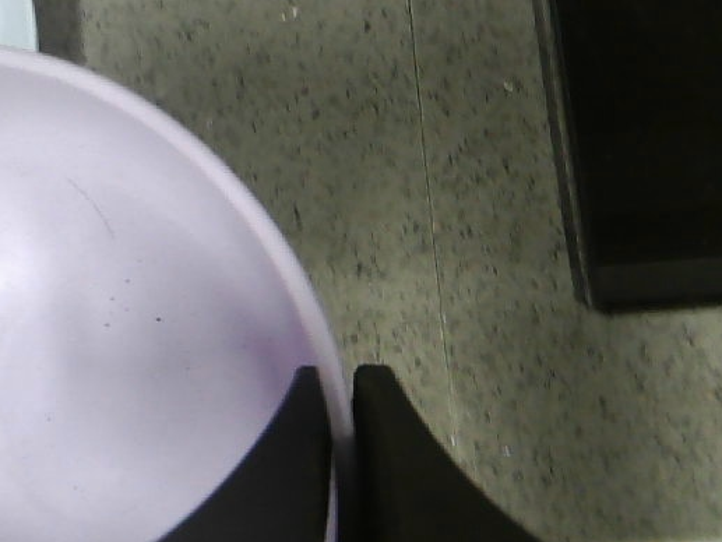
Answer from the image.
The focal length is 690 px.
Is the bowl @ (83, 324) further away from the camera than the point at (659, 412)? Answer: no
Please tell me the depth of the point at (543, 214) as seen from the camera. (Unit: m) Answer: 0.282 m
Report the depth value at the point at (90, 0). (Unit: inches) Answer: 11.4 in
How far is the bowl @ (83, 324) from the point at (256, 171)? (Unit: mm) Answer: 146 mm
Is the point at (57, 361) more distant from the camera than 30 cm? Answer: no
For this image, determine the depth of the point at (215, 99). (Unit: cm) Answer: 28.6 cm
